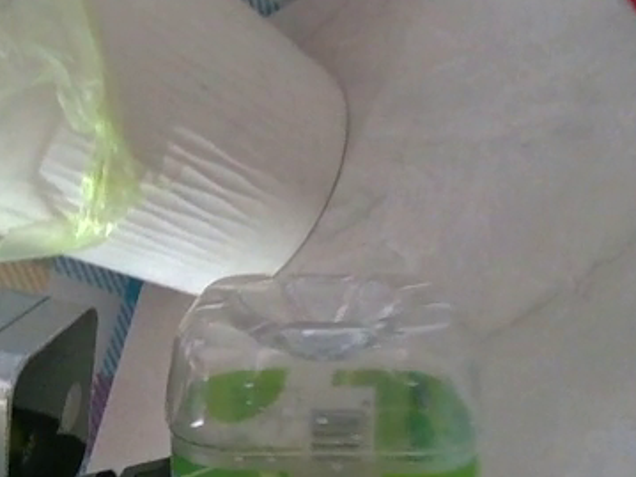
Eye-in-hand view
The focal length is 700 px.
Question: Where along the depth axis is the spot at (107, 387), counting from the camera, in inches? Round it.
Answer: 29 in

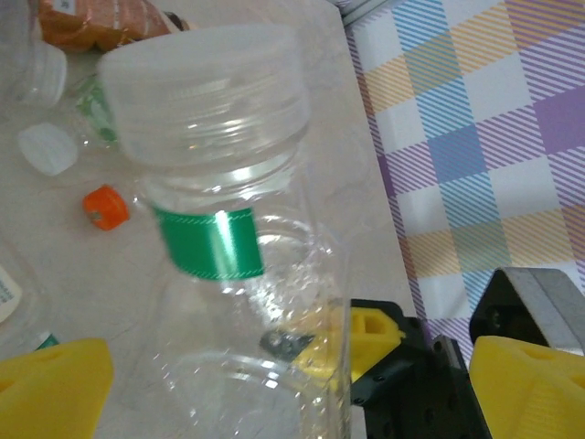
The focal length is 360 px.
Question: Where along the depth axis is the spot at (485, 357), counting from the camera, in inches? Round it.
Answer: 3 in

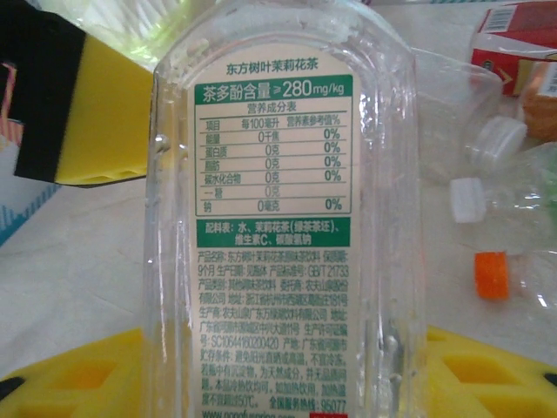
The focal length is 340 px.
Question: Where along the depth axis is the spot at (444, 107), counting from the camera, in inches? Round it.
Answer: 9 in

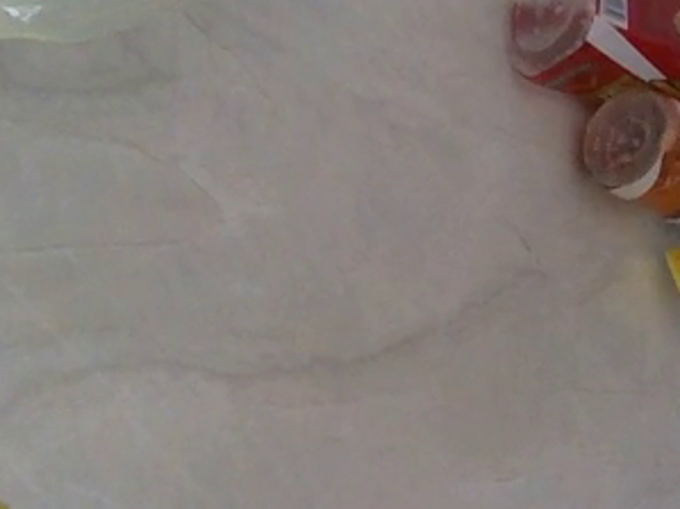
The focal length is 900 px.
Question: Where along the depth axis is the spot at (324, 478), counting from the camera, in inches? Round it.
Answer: 14 in

